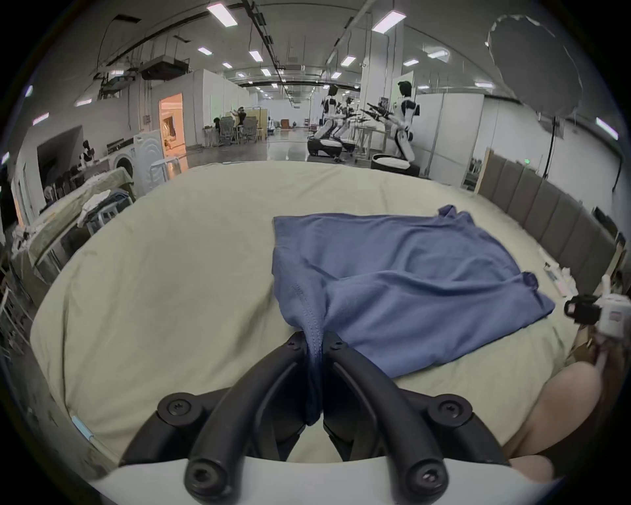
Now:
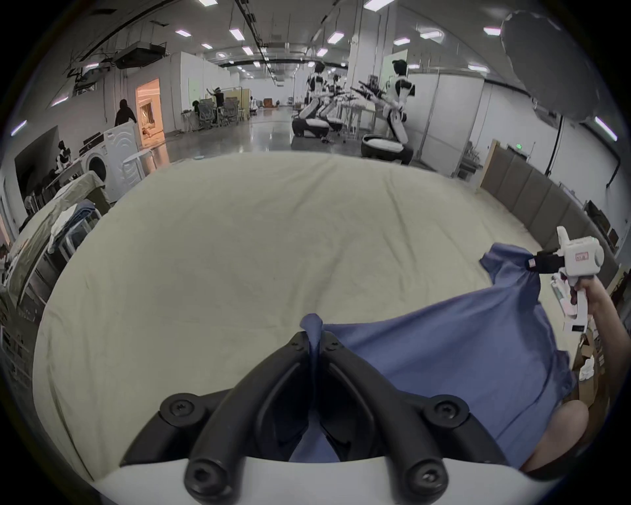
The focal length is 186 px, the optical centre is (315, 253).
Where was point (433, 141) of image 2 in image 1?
[440, 159]
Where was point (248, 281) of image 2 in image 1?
[267, 223]
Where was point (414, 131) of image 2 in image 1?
[422, 149]
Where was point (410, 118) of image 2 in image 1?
[418, 138]
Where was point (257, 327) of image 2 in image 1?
[271, 243]
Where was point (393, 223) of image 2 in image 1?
[379, 204]
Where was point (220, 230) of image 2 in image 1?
[249, 201]
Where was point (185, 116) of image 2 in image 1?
[206, 132]
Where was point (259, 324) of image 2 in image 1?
[272, 242]
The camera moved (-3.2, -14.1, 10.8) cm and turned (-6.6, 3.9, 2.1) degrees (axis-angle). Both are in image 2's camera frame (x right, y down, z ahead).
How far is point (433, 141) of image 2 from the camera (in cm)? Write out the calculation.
Same point in image 1: (440, 159)
Lens distortion: too large to triangulate
Depth ≈ 243.2 cm
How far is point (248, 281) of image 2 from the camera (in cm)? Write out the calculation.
Same point in image 1: (267, 223)
Lens distortion: small
Corrected for the turn = (267, 223) rotated by (6.6, -3.9, -2.1) degrees = (250, 202)
Shift in y = 202 − 281 = -79 px
Pixels from centre = 202 − 253 = -51 px
Depth = (focal length × move down − pixels from centre × move ahead) ÷ shift = (186 × (-14.1) − (-51) × 10.8) ÷ (-79) = (-2622.6 − (-550.8)) ÷ (-79) = -2071.8 ÷ (-79) = 26.2 cm
